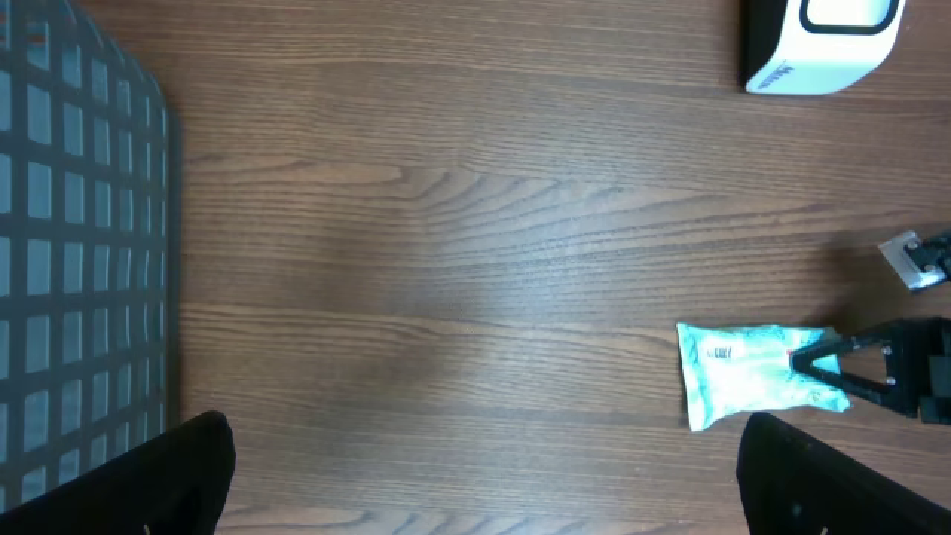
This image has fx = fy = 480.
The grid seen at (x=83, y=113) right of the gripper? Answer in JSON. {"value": false}
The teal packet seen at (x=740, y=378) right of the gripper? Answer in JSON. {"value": true}
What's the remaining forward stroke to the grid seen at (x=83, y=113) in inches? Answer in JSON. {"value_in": 8}
